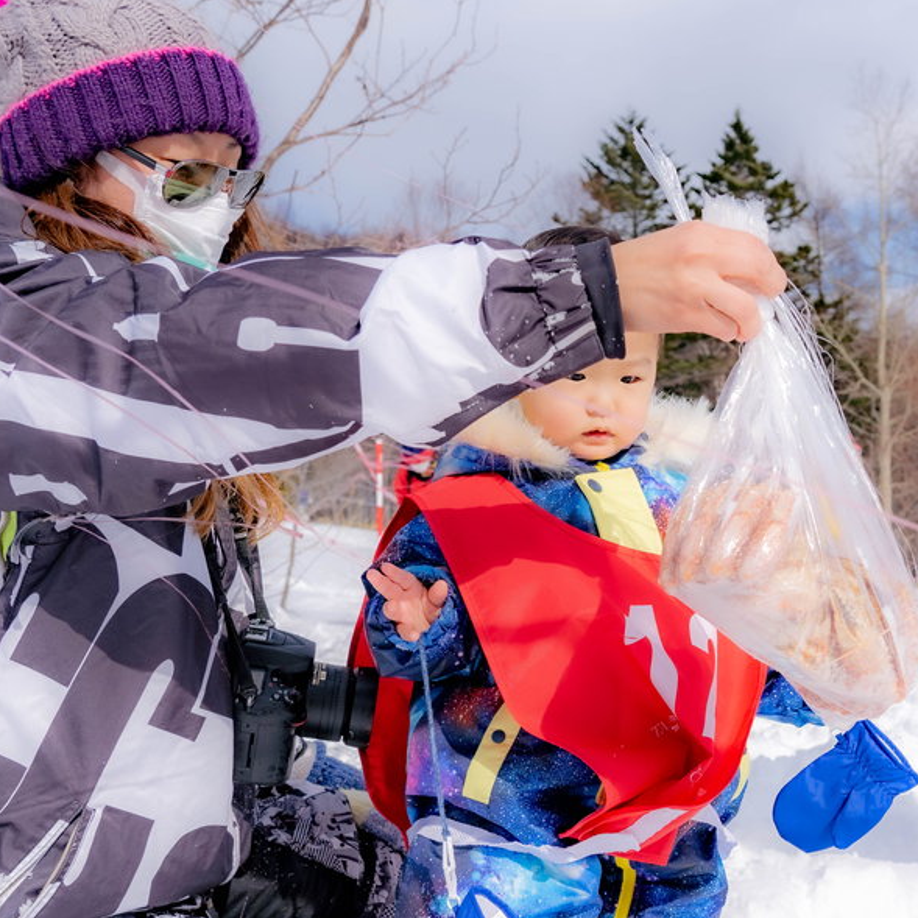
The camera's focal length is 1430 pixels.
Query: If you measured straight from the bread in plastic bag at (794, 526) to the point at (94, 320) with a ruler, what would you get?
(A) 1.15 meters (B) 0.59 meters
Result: B
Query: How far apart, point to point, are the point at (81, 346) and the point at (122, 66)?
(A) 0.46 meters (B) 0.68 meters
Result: A
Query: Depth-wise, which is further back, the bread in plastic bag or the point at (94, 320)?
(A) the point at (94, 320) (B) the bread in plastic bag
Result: B
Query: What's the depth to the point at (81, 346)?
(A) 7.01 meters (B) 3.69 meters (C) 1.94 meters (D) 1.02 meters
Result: D
